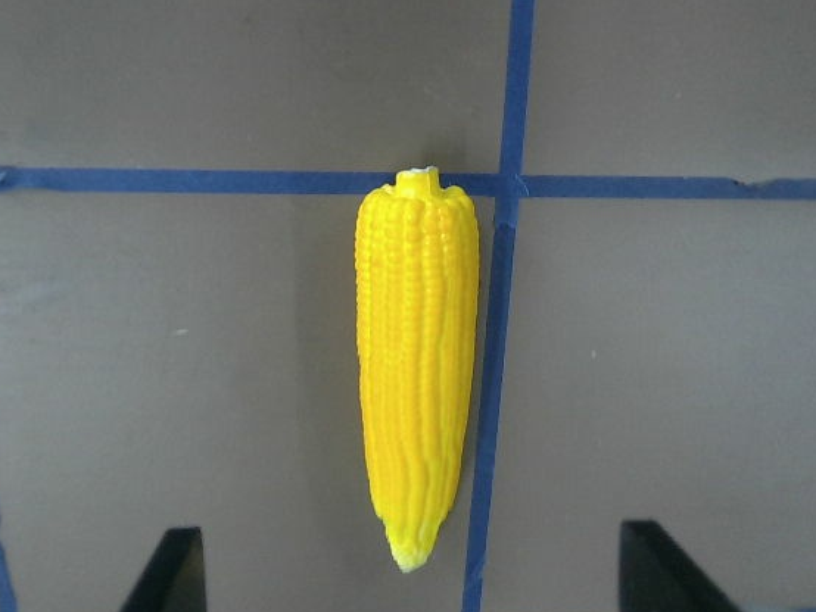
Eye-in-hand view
Operator: Estimate depth: the corn.
Robot: The z-distance from the camera to the corn is 27.3 centimeters.
Operator: Does a 7 centimeters opening suffice to grasp the corn across its width?
Robot: yes
